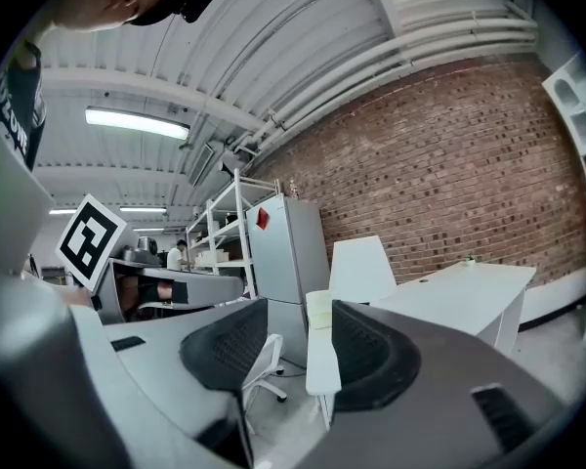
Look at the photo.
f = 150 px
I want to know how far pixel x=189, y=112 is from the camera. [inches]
51.5 inches

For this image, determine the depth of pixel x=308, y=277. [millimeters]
1150 millimeters

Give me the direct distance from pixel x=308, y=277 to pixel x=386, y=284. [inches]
33.0 inches

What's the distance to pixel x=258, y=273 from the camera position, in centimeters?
132.2 centimeters

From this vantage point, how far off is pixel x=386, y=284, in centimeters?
35.0 centimeters

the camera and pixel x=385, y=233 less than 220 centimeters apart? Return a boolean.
True

